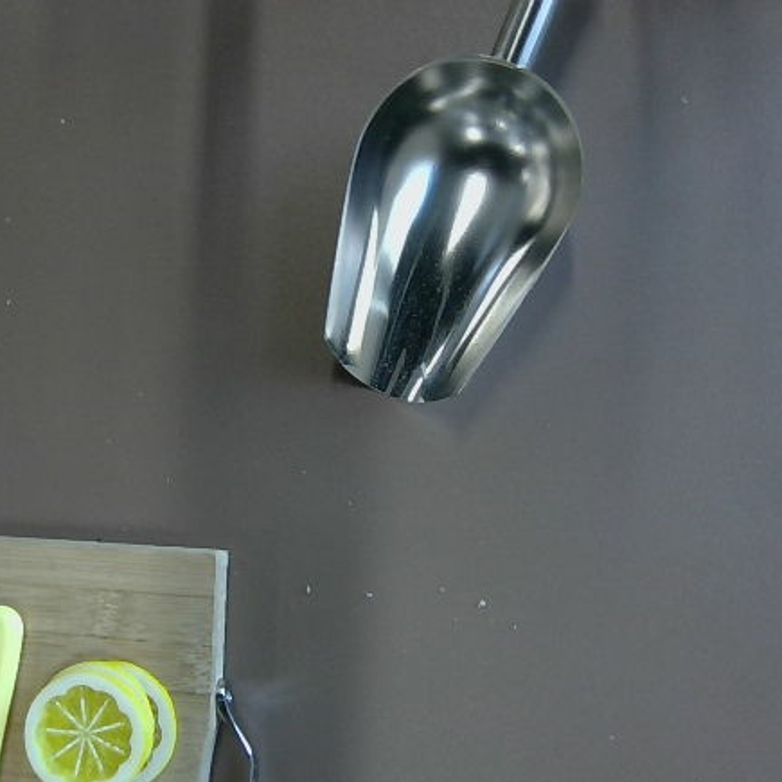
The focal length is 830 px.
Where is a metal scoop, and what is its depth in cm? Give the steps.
Position in the image: (464, 187)
Opposite edges: (353, 170), (569, 221)
Size in the image = sqrt((569 - 353)**2 + (221 - 170)**2) = 222 px
True size ~ 9.5 cm
Distance from the camera = focal length * true size / size in the image = 830 * 9.5 / 222 = 35.5 cm
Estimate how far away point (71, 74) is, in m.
0.42
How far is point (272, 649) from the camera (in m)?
0.40
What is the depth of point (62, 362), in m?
0.42
